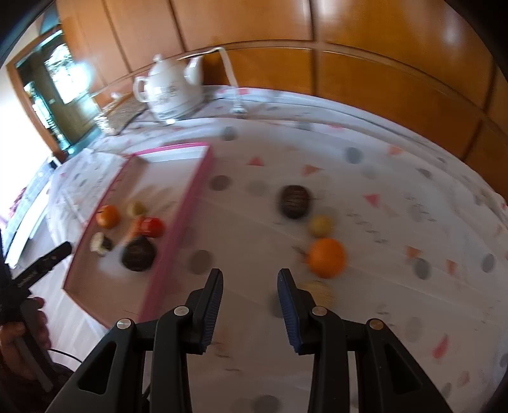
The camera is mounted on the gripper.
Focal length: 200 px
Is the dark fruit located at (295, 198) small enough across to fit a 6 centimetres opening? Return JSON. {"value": true}
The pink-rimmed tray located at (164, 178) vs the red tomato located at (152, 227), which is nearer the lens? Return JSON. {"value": "red tomato"}
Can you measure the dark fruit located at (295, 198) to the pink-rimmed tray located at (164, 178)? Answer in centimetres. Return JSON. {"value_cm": 21.8}
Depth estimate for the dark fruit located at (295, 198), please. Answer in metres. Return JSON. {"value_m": 0.224}
